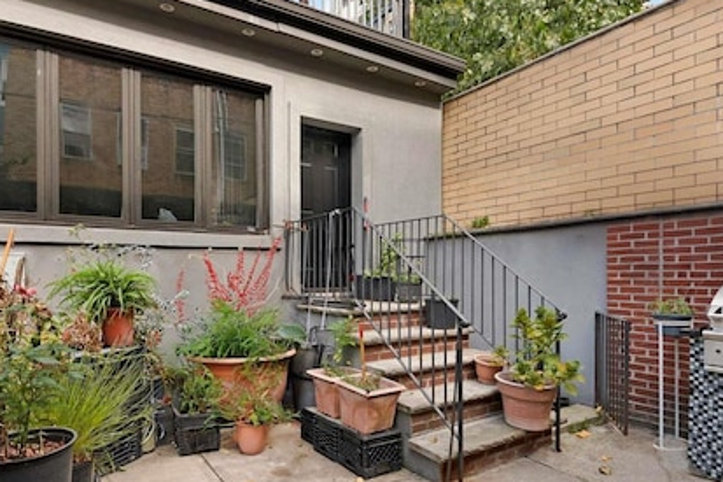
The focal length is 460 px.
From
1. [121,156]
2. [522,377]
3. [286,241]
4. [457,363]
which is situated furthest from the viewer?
[286,241]

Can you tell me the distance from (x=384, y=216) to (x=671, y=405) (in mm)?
3303

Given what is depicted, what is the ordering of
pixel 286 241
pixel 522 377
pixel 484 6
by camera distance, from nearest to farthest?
pixel 522 377, pixel 286 241, pixel 484 6

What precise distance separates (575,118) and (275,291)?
349 cm

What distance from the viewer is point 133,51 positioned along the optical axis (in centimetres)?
412

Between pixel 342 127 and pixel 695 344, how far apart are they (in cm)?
391

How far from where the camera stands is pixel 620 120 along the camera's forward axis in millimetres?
4581

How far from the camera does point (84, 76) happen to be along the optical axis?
398cm

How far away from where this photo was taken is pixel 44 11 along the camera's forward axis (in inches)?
146

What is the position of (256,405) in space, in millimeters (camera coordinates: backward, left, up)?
(-3304, 796, -1231)

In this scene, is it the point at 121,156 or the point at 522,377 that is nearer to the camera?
the point at 522,377

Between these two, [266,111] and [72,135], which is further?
[266,111]

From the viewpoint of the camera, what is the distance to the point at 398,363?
3.79 meters

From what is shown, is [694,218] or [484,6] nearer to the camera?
[694,218]

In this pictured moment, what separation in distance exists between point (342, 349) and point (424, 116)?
3620 mm

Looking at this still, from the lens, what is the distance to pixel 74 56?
155 inches

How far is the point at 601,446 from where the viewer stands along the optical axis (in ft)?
11.8

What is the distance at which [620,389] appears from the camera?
4.04 meters

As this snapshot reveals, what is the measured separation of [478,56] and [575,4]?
1615mm

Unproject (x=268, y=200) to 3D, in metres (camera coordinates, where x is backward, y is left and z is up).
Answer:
(-4.90, 1.02, 0.42)

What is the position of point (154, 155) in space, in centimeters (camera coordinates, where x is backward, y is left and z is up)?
(-430, 200, 81)

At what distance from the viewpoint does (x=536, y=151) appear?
5227mm

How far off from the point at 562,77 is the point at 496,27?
2.96 m
